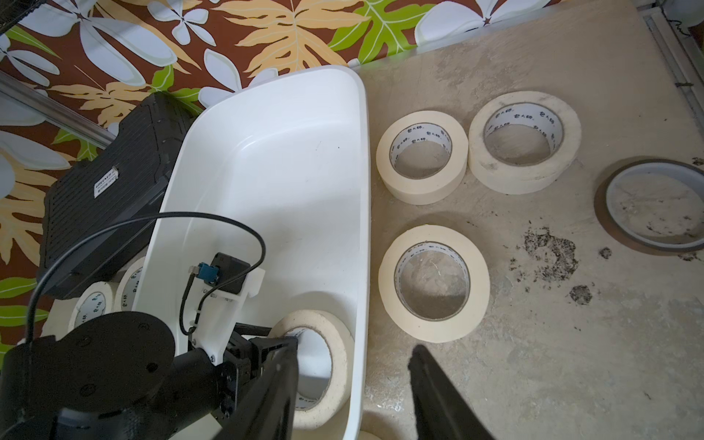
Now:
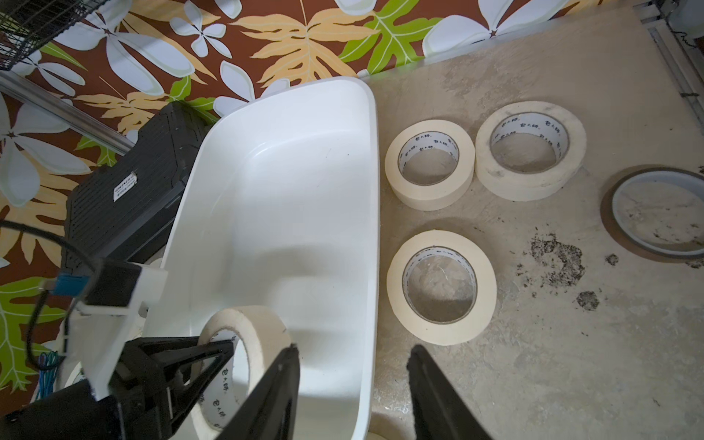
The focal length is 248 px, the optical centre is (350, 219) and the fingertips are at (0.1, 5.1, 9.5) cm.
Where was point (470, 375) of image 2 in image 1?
[463, 371]
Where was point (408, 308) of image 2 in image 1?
[400, 305]
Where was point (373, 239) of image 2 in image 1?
[363, 236]
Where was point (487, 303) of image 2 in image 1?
[481, 298]
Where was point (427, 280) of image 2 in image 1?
[420, 276]
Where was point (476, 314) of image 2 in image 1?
[469, 309]
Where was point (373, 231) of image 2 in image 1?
[363, 227]
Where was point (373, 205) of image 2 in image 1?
[364, 199]
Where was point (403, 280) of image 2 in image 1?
[395, 276]
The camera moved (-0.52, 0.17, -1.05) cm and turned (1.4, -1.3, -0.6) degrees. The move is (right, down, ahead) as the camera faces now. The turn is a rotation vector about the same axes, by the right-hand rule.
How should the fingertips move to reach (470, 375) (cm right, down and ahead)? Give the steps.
In image 1: (463, 371)
Lens distortion: small
Without the rotation = (463, 371) rotated by (-1.4, 1.3, 0.6) degrees = (470, 382)
Parallax in y = 382 - 375 = 7 px, too small to triangulate
Depth by eye ≈ 27.0 cm
Right of the camera ≈ 13.1 cm
Down from the camera ≈ 15.8 cm
Offset = (right, down, depth) - fingertips = (13.1, 15.8, 27.0) - (0.1, 5.1, 9.5) = (13.0, 10.7, 17.5) cm
Between the fingers? no
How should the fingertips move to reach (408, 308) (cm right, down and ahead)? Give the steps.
In image 1: (400, 305)
Lens distortion: small
Without the rotation = (400, 305) rotated by (-1.4, 1.3, 0.6) degrees = (405, 313)
Parallax in y = 313 - 308 = 5 px, too small to triangulate
Depth by eye ≈ 28.0 cm
Right of the camera ≈ 6.6 cm
Down from the camera ≈ 9.4 cm
Offset = (right, down, depth) - fingertips = (6.6, 9.4, 28.0) - (0.1, 5.1, 9.5) = (6.5, 4.3, 18.5) cm
Between the fingers? no
